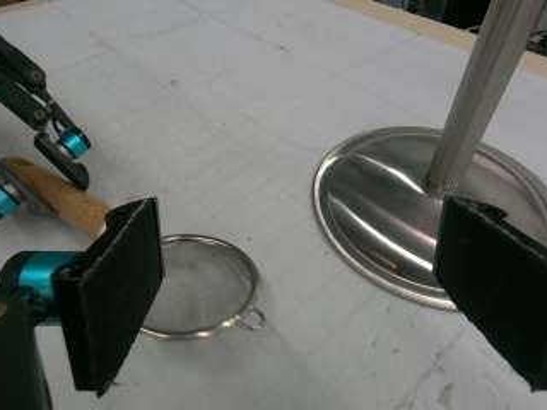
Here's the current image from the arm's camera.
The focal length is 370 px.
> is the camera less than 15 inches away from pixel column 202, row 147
yes
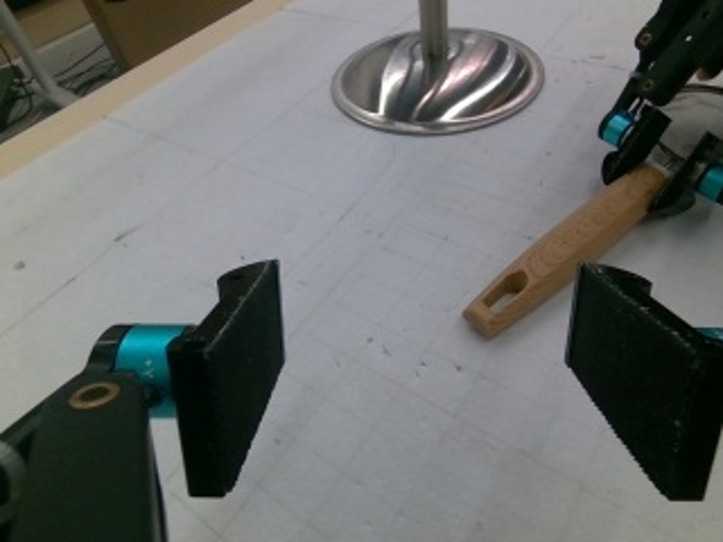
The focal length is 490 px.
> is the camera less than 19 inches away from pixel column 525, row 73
yes
